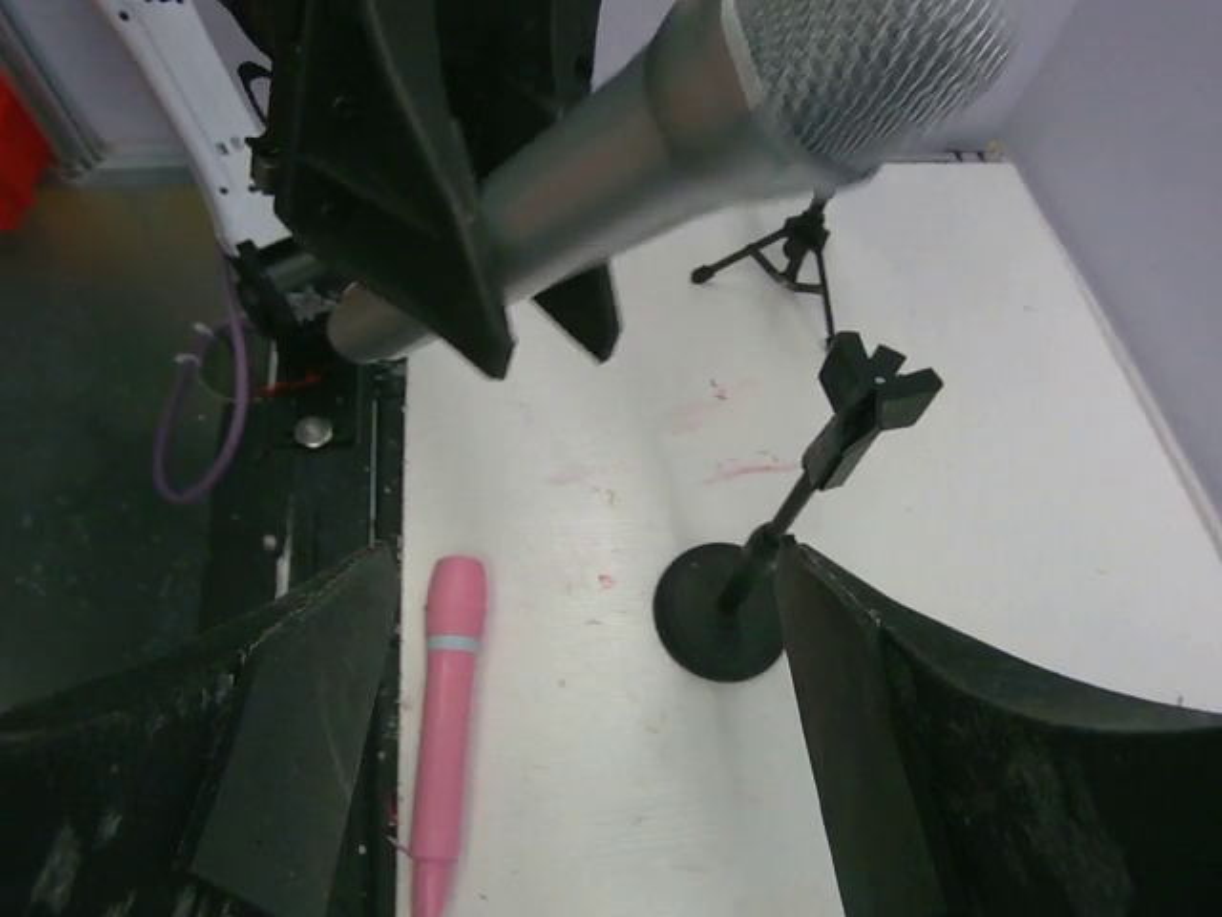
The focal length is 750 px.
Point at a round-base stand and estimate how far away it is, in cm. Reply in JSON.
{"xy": [715, 644], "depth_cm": 56.4}
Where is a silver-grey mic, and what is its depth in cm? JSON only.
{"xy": [753, 100], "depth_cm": 11.8}
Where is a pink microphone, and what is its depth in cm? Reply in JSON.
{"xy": [455, 612], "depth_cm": 53.1}
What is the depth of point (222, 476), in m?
0.607
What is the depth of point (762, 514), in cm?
63.5
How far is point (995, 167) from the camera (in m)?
0.885
